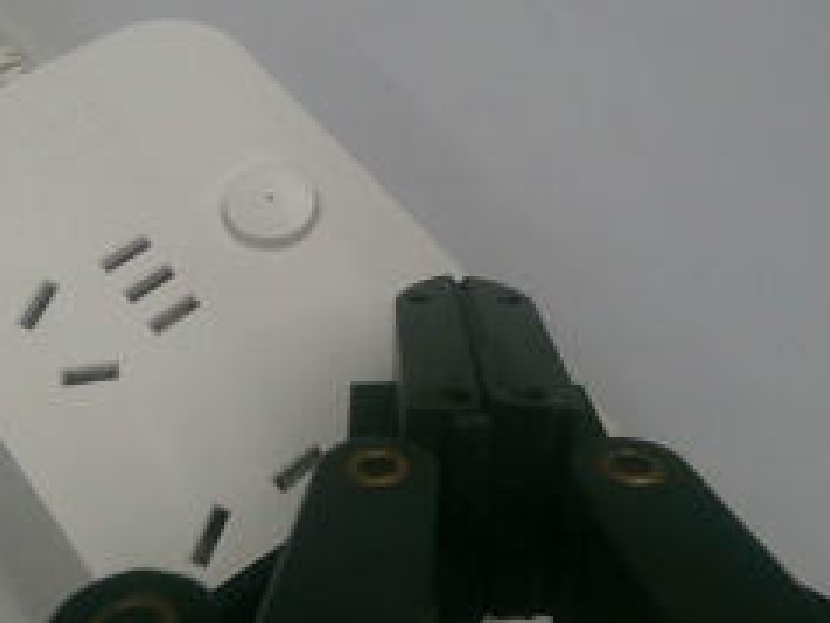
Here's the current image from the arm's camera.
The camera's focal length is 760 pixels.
Check whether the round button measures more than 3 cm from side to side. (Y/N) N
